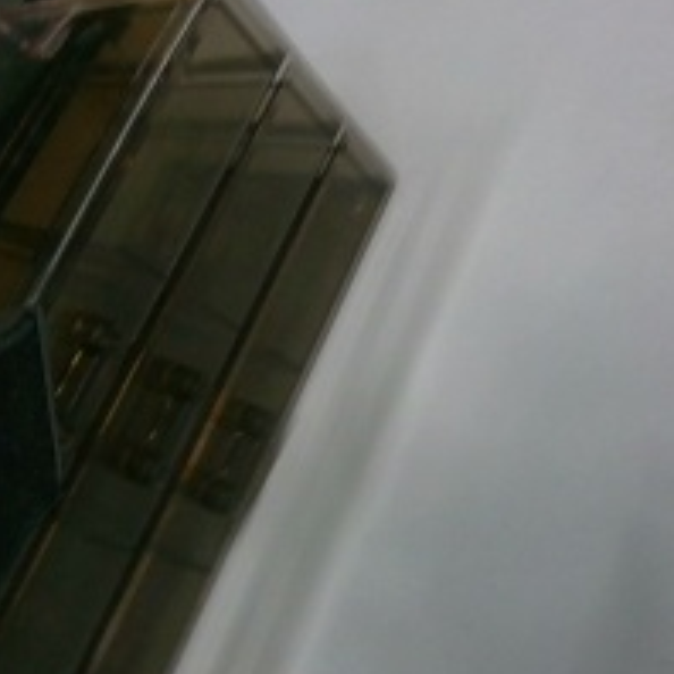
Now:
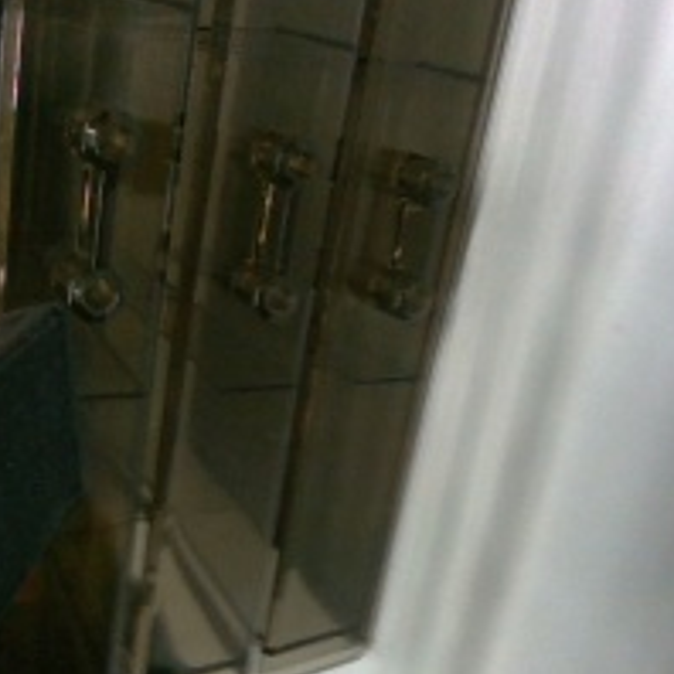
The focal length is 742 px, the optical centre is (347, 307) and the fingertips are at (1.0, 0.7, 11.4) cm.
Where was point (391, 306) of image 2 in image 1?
[215, 504]
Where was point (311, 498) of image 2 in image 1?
[105, 660]
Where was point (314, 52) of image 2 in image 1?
[216, 325]
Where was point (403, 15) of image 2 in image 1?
[266, 319]
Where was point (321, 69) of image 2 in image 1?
[217, 336]
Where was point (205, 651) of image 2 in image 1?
out of view
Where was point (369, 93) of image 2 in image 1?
[238, 359]
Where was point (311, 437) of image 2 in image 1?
[123, 605]
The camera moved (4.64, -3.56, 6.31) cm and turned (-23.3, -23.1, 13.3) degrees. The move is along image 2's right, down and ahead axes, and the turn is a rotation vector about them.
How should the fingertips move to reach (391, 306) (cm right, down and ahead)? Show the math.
Same point in image 1: (215, 504)
Lens distortion: small
Without the rotation = (215, 504) rotated by (23.3, 23.1, -13.3) degrees = (533, 185)
Shift in x = 533 - 391 = 142 px
Pixels from centre = 533 - 347 = 186 px
Depth = (focal length × move right - pixels from centre × move ahead) / shift = (742 × 4.64 - 186 × 6.31) / 142 = (3442.88 - 1173.66) / 142 = 2269.22 / 142 = 16.0 cm
Right of the camera = (x - centre x) × depth / focal length = (391 - 347) × 16.0 / 742 = 0.9 cm
Down from the camera = (y - centre y) × depth / focal length = (306 - 307) × 16.0 / 742 = 0.0 cm
From the fingertips = (right, down, depth) - fingertips = (0.9, 0.0, 16.0) - (1.0, 0.7, 11.4) = (-0.1, -0.7, 4.6) cm
Between the fingers? no
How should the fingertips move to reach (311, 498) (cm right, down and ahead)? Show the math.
Same point in image 1: (105, 660)
Lens distortion: small
Without the rotation = (105, 660) rotated by (23.3, 23.1, -13.3) degrees = (465, 335)
Shift in y = 335 - 498 = -163 px
Pixels from centre = 335 - 307 = 28 px
Depth = (focal length × move down - pixels from centre × move ahead) / shift = (742 × (-3.56) - 28 × 6.31) / (-163) = (-2641.52 - 176.68) / (-163) = -2818.2 / (-163) = 17.3 cm
Right of the camera = (x - centre x) × depth / focal length = (311 - 347) × 17.3 / 742 = -0.8 cm
Down from the camera = (y - centre y) × depth / focal length = (498 - 307) × 17.3 / 742 = 4.5 cm
From the fingertips = (right, down, depth) - fingertips = (-0.8, 4.5, 17.3) - (1.0, 0.7, 11.4) = (-1.8, 3.8, 5.9) cm
Between the fingers? no
